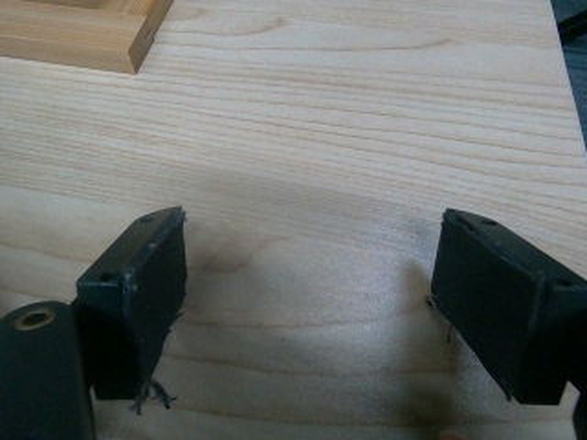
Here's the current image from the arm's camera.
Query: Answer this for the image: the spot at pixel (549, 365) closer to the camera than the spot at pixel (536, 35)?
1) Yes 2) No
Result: 1
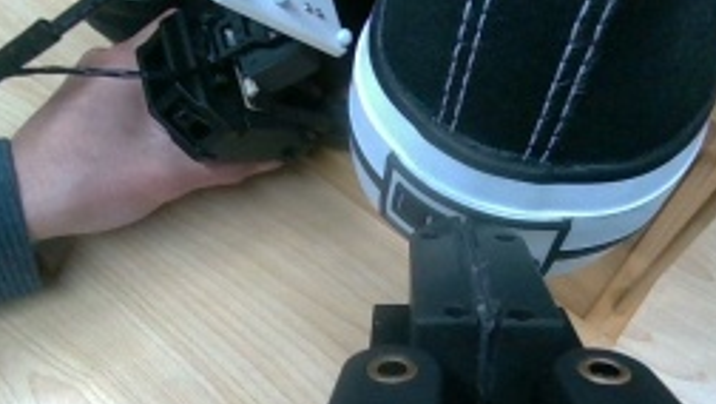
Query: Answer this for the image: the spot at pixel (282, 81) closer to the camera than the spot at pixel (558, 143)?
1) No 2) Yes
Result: 1
